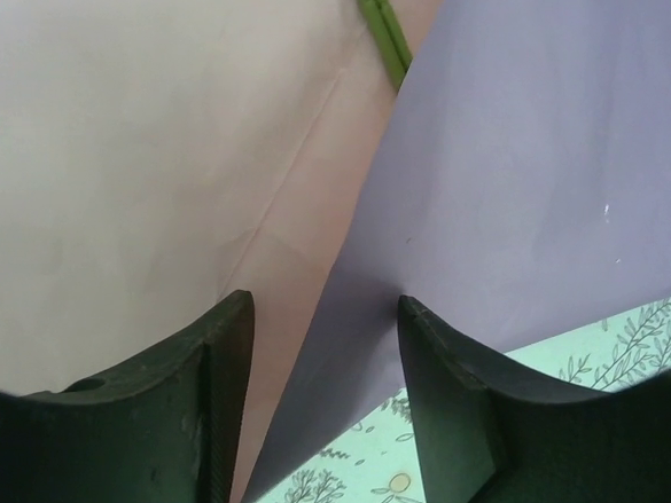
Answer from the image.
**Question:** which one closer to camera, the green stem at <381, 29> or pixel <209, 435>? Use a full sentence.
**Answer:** Of the green stem at <381, 29> and pixel <209, 435>, the one in front from the camera's view is pixel <209, 435>.

